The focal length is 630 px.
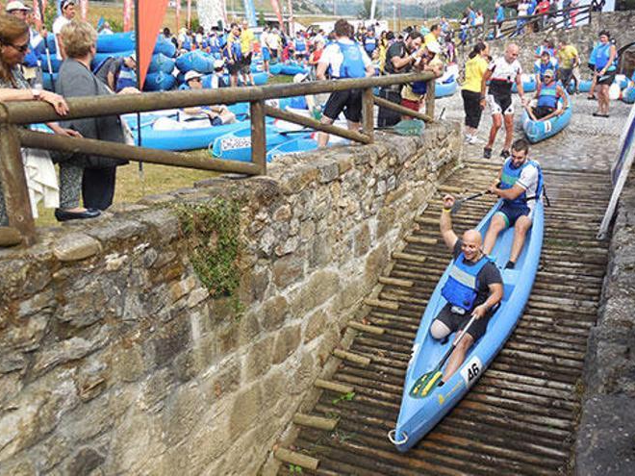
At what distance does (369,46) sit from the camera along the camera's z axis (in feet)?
75.2

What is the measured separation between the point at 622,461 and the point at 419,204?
5.83m

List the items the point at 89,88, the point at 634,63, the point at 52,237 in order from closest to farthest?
1. the point at 52,237
2. the point at 89,88
3. the point at 634,63

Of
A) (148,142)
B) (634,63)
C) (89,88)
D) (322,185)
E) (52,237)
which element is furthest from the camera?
(634,63)

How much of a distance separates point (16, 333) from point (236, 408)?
2180 millimetres

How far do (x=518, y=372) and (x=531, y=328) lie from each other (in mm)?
581

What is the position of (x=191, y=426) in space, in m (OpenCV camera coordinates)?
(-0.86, 1.30, 4.42)

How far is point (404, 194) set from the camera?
298 inches

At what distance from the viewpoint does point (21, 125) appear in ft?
9.93

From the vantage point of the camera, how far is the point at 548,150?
35.0 ft

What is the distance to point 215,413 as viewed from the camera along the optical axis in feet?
15.3

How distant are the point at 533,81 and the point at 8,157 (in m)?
17.9

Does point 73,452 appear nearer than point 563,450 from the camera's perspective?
Yes

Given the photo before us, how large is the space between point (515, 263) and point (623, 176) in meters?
1.46

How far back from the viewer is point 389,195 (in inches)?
281

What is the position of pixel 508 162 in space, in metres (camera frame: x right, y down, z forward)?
(2.14, -0.84, 6.98)

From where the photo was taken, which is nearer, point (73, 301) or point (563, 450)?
point (73, 301)

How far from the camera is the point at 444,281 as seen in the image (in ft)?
21.1

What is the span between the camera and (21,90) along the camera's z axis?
10.9ft

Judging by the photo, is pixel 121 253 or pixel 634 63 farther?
pixel 634 63

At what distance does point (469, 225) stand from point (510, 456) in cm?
339

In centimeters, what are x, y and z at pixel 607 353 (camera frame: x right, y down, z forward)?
(156, 62, 331)

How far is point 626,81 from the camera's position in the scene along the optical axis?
54.6 feet
